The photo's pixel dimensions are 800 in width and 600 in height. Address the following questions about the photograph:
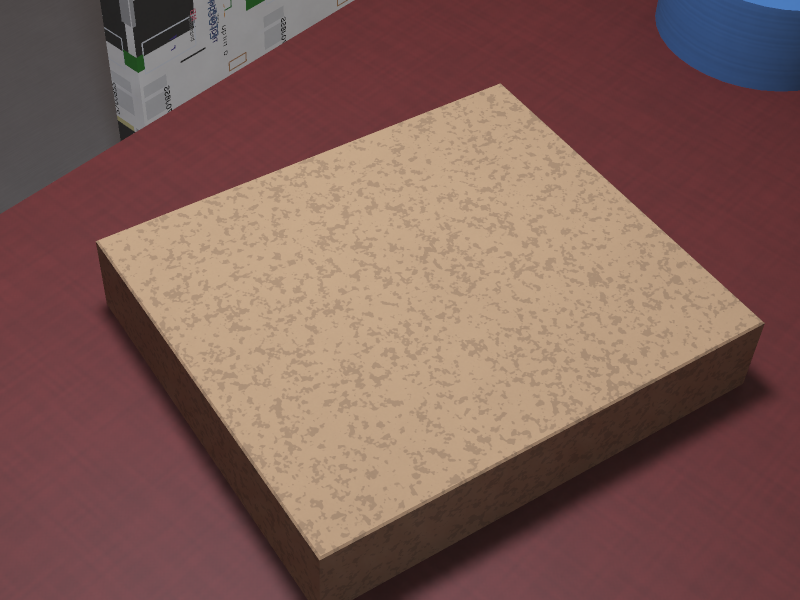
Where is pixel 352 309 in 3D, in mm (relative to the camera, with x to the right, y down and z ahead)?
(-18, 4, 501)

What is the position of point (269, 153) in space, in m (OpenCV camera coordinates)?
(-0.061, -0.068, 0.617)

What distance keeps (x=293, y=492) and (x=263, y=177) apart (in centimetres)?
15.8

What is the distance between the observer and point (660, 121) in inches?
25.40

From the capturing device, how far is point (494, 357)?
48.8 centimetres

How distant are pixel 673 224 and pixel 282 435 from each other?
228 mm

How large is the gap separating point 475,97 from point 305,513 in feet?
0.76

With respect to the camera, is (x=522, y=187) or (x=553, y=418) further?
(x=522, y=187)

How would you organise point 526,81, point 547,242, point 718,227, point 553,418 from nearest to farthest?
point 553,418
point 547,242
point 718,227
point 526,81

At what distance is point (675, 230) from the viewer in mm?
593

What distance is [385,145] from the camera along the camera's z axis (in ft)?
1.86

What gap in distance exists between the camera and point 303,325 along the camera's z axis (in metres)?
0.49

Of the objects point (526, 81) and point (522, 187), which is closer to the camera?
point (522, 187)

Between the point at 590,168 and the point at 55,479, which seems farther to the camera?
the point at 590,168

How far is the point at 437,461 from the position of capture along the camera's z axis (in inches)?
17.90

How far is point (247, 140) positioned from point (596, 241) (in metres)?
0.18

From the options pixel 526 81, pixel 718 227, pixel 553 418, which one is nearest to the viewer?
pixel 553 418

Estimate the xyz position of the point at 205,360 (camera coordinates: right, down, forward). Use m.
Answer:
(-0.071, 0.022, 0.481)

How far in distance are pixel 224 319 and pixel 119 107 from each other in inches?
44.66

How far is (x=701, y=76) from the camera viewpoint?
0.67m

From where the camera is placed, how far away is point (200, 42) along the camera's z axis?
1.55m

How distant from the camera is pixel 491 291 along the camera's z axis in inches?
20.09

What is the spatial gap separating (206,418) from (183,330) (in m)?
0.04
